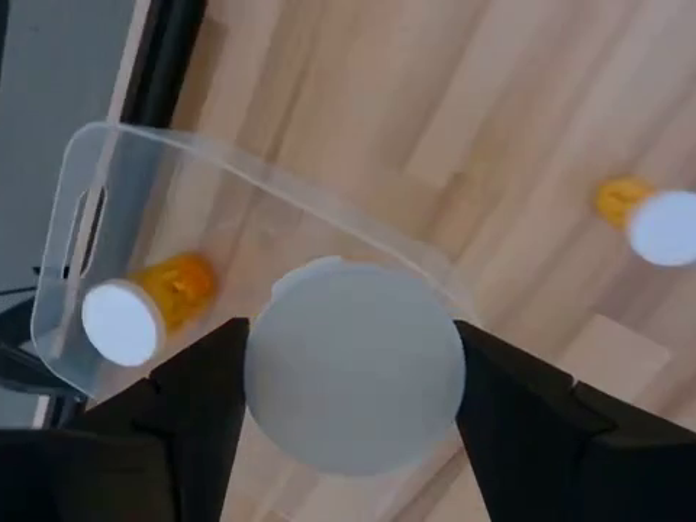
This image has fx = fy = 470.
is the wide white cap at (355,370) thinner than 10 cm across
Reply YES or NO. YES
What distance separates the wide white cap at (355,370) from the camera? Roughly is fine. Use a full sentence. The camera is separated from the wide white cap at (355,370) by 9 cm.
